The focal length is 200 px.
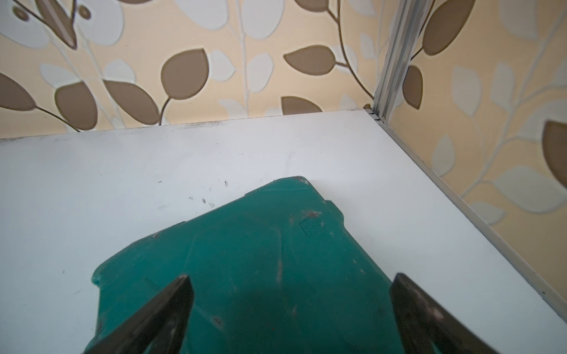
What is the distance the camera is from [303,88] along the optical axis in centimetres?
47.0

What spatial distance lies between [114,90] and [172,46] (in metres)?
0.14

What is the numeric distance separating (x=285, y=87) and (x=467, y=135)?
0.34 m

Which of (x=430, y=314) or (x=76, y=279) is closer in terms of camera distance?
(x=430, y=314)

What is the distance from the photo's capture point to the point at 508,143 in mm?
226

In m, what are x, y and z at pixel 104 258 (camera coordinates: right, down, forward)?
(-0.198, 0.086, 0.213)

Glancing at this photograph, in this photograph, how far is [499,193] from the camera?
0.24 m

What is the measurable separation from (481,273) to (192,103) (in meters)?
0.53

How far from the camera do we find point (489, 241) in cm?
23.6

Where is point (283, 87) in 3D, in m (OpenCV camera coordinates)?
(-0.009, -0.186, 0.460)

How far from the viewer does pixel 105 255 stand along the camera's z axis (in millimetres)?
216

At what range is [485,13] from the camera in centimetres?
24.0

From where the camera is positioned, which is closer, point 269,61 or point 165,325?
point 165,325

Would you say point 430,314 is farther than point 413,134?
No

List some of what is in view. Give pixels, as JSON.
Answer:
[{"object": "case", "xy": [260, 246]}]

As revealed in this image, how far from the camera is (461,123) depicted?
27.9cm

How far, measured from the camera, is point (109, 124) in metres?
0.41

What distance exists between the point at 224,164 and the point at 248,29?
25.2 centimetres
